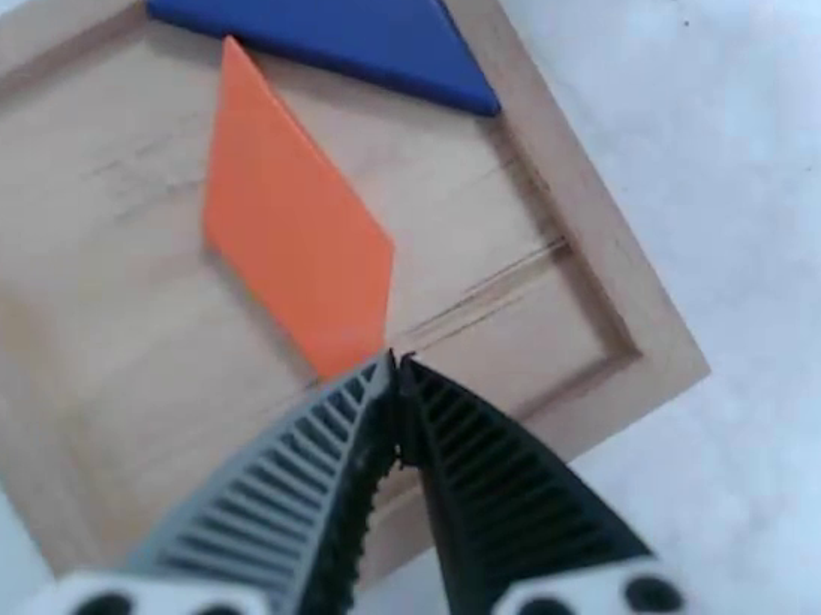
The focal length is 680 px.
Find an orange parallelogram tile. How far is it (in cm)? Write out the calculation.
Pixel: (291, 217)
Endpoints: (213, 131), (384, 346)
Span in the image = √((384 - 213)² + (346 - 131)²) = 275 px
Real span ≈ 5.1 cm
Depth = focal length · real span / span in the image = 680 · 5.1 / 275 = 12.6 cm
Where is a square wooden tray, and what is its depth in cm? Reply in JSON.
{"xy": [589, 235], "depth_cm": 13.1}
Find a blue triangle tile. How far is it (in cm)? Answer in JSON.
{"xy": [331, 2], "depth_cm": 12.4}
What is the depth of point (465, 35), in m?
0.13
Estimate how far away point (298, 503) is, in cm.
9.0
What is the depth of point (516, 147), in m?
0.13
